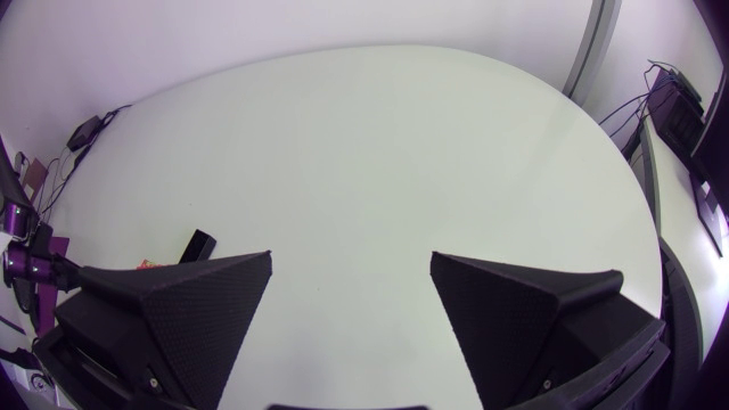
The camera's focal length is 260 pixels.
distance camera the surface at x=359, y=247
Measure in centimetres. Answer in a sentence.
From the lens, the surface at x=359, y=247 is about 31.1 cm away.
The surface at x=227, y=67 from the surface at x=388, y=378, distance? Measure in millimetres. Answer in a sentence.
The vector from the surface at x=227, y=67 to the surface at x=388, y=378 has a length of 834 mm.
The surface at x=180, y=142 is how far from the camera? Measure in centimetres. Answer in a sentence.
The camera is separated from the surface at x=180, y=142 by 47.4 cm.
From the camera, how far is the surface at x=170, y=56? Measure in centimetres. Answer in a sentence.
The surface at x=170, y=56 lies at roughly 57.7 cm from the camera.
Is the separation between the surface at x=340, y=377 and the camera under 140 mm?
nope
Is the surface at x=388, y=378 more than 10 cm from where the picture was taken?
yep
